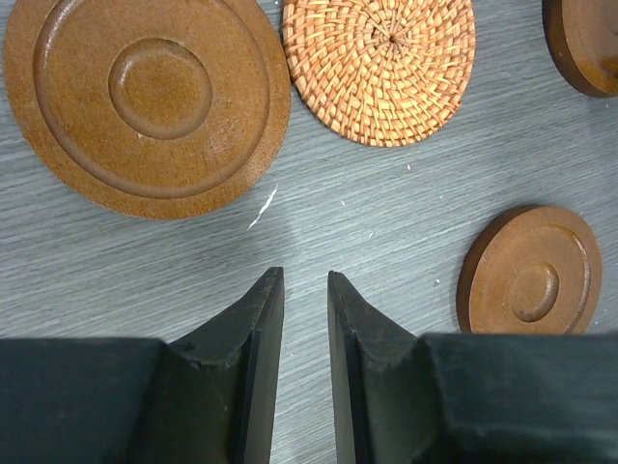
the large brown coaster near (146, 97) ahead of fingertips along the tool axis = 6.2 centimeters
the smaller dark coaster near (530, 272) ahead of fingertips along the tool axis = 5.2 centimeters
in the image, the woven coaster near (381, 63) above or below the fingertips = above
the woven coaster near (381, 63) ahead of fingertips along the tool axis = 10.2 centimeters
